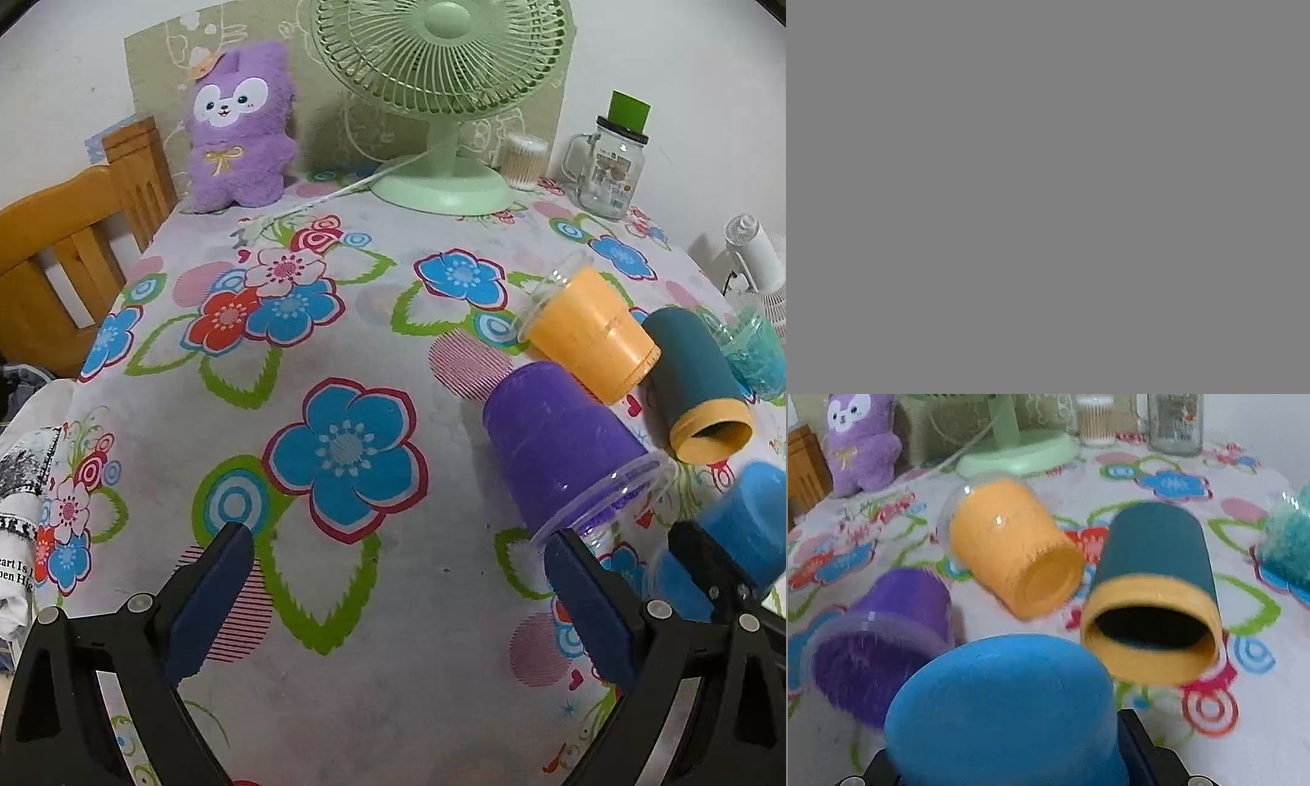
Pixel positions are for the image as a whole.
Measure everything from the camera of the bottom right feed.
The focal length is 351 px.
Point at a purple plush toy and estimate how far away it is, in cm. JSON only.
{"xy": [861, 429], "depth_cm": 42.1}
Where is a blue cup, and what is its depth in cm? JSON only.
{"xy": [1024, 784], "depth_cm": 6.3}
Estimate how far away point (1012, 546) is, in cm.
18.9
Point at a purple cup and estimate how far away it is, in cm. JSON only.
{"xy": [891, 636], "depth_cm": 12.9}
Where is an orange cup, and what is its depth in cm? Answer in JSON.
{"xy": [1012, 544], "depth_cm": 18.9}
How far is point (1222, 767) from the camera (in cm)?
12.9
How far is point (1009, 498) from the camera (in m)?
0.205
